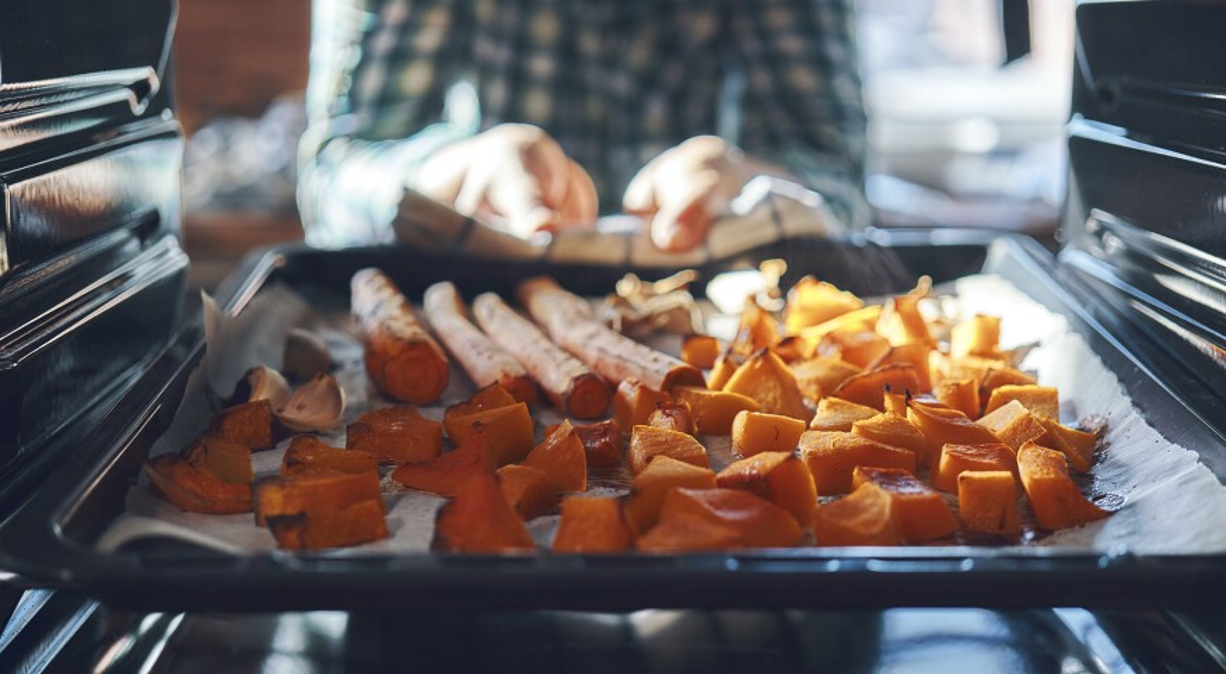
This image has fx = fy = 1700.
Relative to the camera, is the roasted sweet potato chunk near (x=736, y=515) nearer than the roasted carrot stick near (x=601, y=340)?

yes

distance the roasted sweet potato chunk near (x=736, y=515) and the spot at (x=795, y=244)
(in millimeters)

I get 306mm.

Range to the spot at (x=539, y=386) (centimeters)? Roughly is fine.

It's about 68cm away.

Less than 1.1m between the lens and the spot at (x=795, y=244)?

yes

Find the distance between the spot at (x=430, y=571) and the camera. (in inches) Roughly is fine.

19in from the camera.

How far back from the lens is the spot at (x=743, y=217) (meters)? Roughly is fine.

0.82m from the camera.

